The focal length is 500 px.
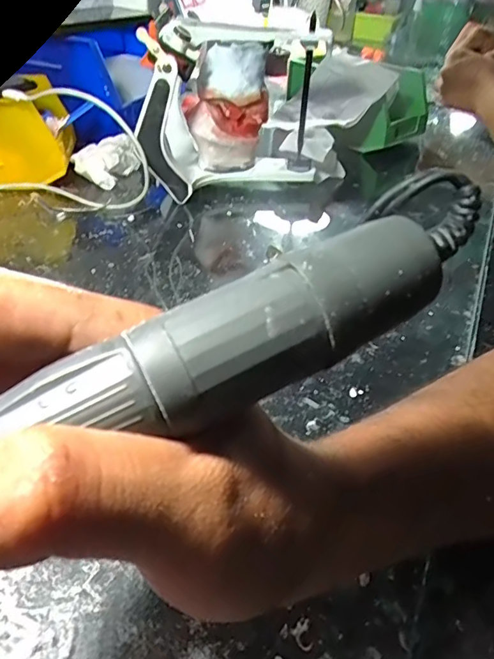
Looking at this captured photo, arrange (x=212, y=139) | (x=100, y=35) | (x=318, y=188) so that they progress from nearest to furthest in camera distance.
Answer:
1. (x=212, y=139)
2. (x=318, y=188)
3. (x=100, y=35)

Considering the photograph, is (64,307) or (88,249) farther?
(88,249)

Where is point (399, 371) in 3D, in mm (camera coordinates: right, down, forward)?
(99, 28, 322)

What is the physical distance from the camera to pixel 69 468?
0.078 meters

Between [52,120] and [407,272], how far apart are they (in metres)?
0.510

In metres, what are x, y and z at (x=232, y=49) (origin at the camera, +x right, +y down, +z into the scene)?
(-0.013, -0.252, 0.446)

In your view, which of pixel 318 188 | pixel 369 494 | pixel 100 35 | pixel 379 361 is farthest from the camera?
pixel 100 35

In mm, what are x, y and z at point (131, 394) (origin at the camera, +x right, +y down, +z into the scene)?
(-22, 13, 96)

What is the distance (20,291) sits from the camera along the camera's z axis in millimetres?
111

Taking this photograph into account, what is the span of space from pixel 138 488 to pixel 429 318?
32.6cm

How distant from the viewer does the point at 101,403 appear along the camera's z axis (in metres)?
0.095

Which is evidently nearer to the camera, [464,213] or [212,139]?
[464,213]

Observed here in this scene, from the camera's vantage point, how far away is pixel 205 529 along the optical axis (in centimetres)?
9.5

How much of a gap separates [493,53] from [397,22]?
3.385ft

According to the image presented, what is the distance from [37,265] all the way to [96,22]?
1.606 feet

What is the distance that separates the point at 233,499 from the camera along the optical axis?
103mm

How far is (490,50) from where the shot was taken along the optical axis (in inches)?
35.49

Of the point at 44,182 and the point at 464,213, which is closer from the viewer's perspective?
the point at 464,213

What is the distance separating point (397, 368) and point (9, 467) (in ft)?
0.930

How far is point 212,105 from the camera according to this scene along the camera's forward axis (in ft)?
1.575

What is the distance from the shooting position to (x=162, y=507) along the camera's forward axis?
8.9 cm

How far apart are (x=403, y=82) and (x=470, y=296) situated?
454mm

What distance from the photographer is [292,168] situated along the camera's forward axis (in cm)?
54.3
